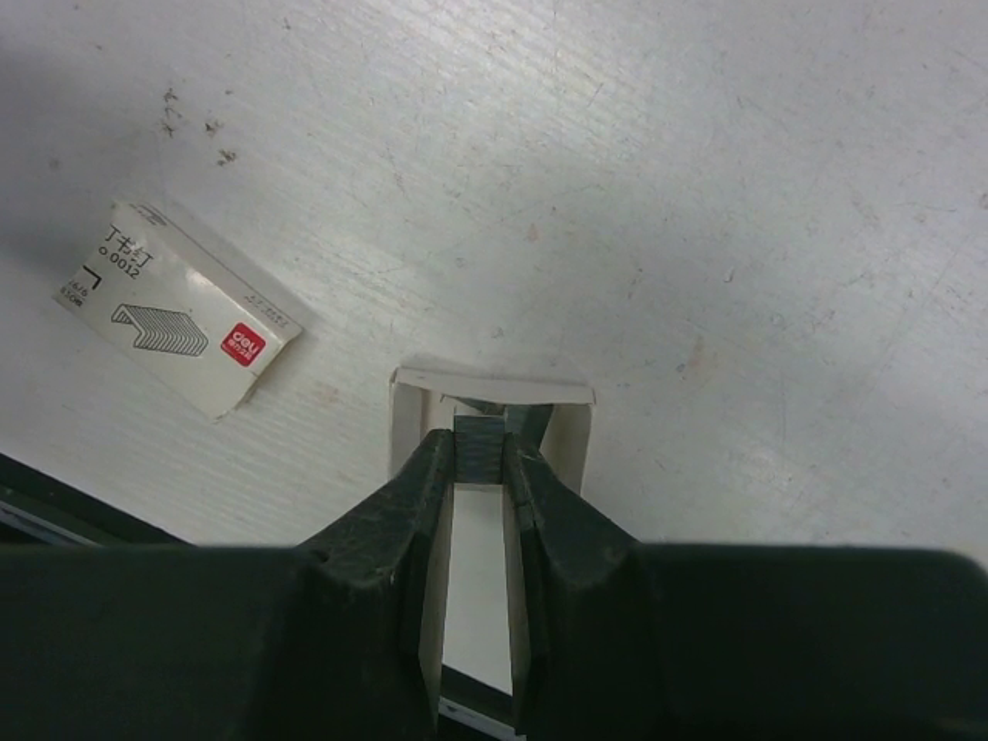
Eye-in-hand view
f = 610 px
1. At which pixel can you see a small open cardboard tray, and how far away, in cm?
<568, 433>, 17 cm
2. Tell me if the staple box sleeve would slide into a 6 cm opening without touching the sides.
yes
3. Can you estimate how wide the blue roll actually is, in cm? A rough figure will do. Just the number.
not found
